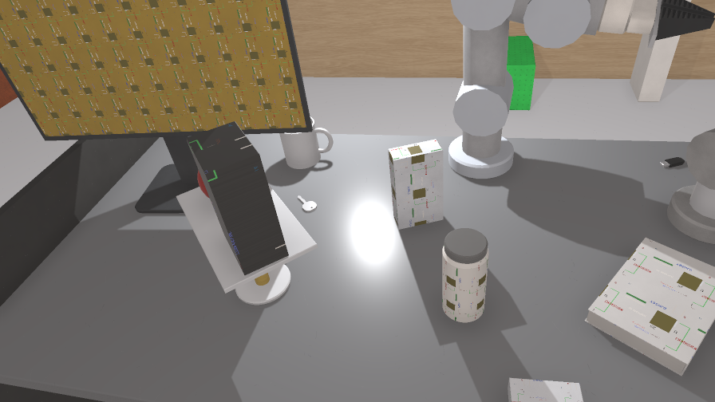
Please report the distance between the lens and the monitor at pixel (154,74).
The range from the camera to the monitor at pixel (154,74) is 90.3 cm.
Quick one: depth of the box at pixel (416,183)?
Measured from the camera, the box at pixel (416,183) is 84.7 cm away.
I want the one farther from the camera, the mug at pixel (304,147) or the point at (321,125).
From the camera's viewpoint, the farther of the mug at pixel (304,147) and the point at (321,125) is the point at (321,125).
